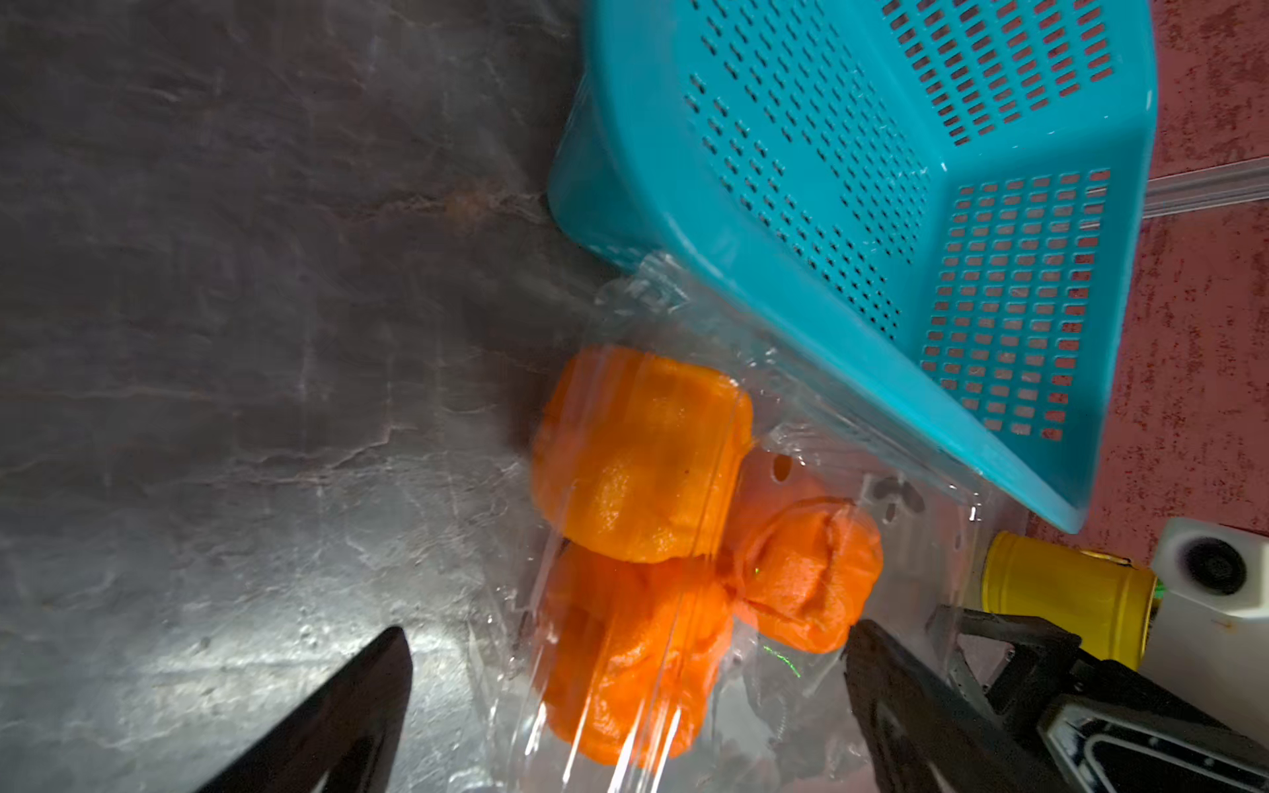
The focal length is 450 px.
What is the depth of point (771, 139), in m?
0.22
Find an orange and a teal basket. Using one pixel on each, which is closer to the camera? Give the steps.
Orange: pixel (632, 623), depth: about 12.9 cm
Teal basket: pixel (887, 163), depth: about 28.8 cm
Compare the depths: 12.9 < 28.8
Answer: orange
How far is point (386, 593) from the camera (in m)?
0.14
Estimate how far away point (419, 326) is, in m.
0.14
